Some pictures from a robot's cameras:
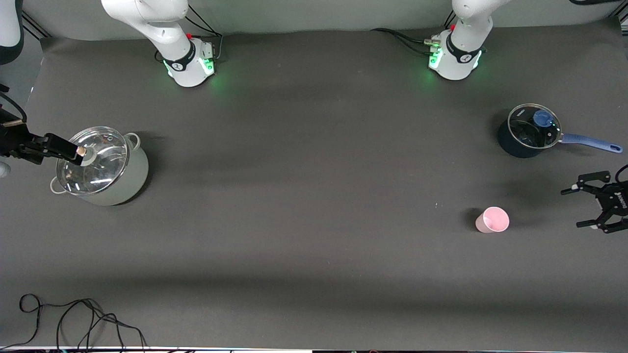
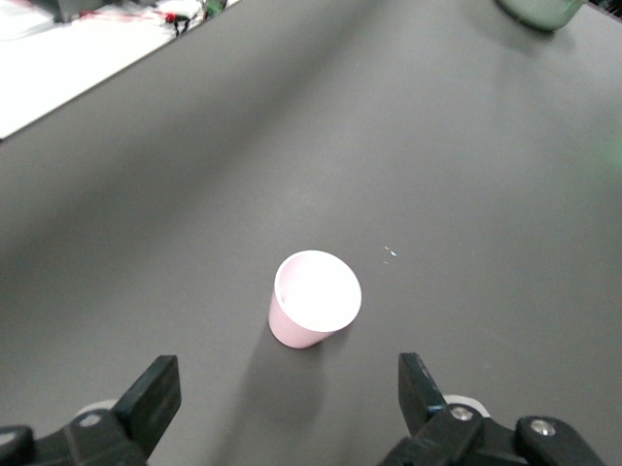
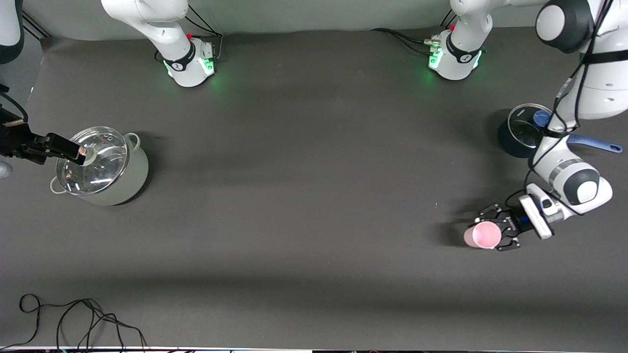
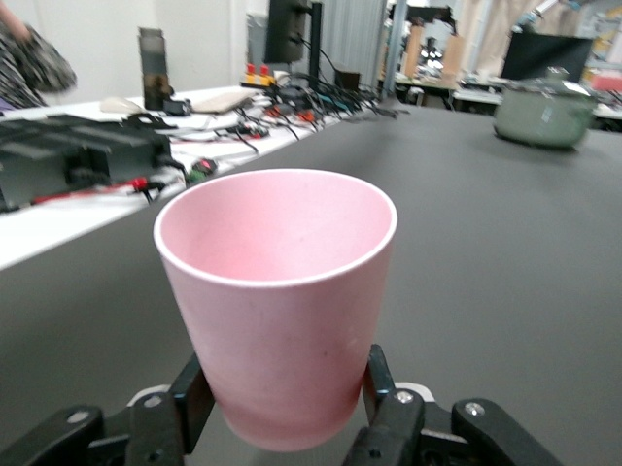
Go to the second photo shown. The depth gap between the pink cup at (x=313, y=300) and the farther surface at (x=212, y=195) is 65 mm.
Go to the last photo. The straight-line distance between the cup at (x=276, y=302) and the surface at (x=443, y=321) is 268 mm.
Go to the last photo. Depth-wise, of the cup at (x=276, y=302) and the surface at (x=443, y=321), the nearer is the cup at (x=276, y=302).
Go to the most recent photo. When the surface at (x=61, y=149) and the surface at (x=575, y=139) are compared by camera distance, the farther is the surface at (x=575, y=139).
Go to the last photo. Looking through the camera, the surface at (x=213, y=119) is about 1025 mm away.
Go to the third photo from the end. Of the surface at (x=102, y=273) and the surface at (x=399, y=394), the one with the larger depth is the surface at (x=102, y=273).
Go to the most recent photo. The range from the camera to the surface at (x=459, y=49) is 2744 mm.
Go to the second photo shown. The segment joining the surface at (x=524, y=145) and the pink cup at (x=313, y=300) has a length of 579 mm.
